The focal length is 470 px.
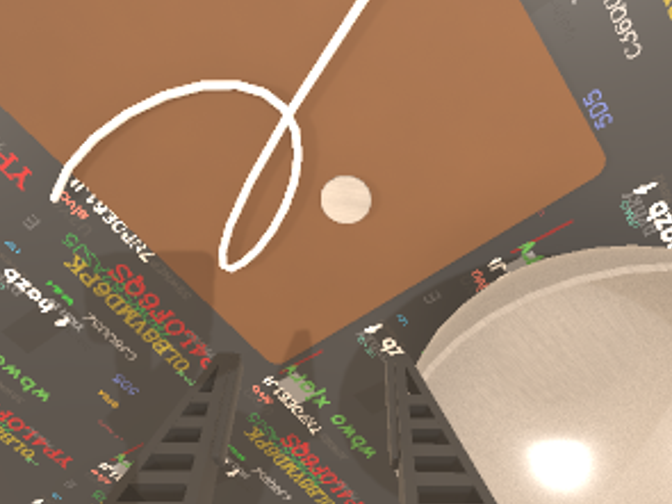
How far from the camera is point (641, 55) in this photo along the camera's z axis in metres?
0.18

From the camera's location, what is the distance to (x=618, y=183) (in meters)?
0.21

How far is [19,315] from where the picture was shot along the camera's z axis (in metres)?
0.28

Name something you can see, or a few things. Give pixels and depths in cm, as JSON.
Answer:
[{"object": "coin", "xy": [345, 199], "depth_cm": 22.3}, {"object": "bowl", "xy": [648, 407], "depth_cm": 25.2}]

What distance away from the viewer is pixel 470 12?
0.597ft

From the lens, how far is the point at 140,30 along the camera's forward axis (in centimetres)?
19.8

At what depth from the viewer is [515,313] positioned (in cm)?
24.1

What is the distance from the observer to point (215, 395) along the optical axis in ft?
0.41

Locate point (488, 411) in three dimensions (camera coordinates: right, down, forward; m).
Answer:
(0.090, 0.092, 0.268)

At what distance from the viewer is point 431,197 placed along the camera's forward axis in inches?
8.67
